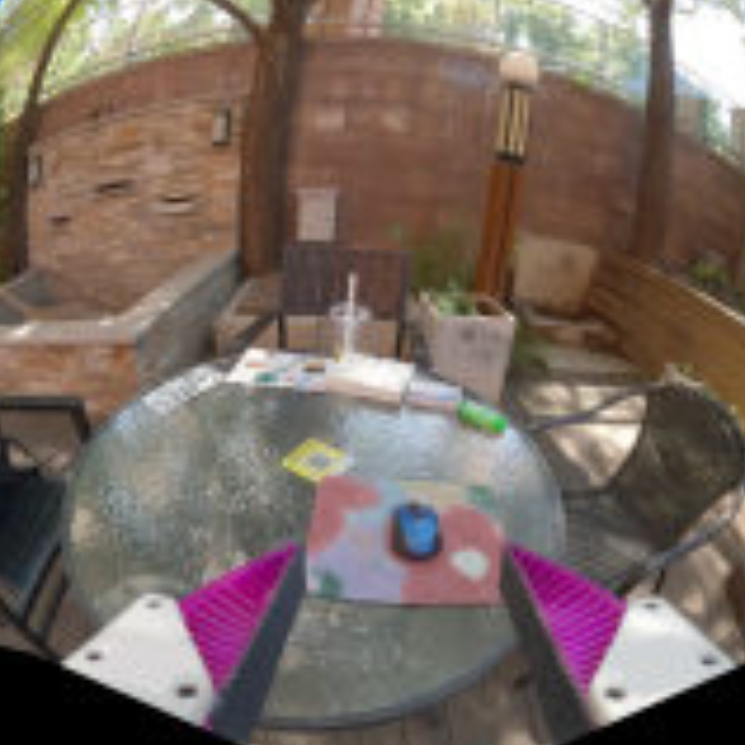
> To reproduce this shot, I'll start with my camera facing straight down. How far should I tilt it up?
63°
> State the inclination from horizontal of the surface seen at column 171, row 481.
0°
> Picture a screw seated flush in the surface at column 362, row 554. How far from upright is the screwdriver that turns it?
0°
